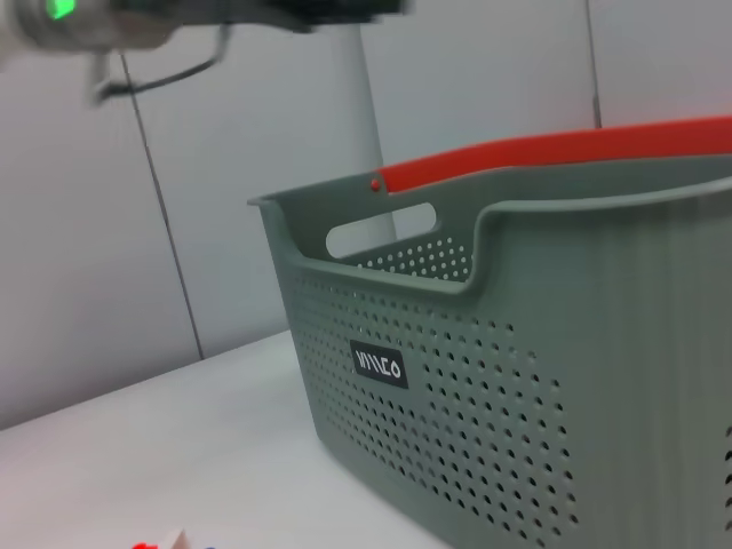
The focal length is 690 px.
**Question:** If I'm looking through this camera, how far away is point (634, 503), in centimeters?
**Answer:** 25.9 centimeters

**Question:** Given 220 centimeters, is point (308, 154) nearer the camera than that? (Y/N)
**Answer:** Y

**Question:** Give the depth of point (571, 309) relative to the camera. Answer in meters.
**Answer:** 0.252 meters

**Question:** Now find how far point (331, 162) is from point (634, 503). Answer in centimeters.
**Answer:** 68.1 centimeters

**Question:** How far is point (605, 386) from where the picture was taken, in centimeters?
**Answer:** 25.3 centimeters

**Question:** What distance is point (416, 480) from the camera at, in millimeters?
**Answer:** 384 millimeters

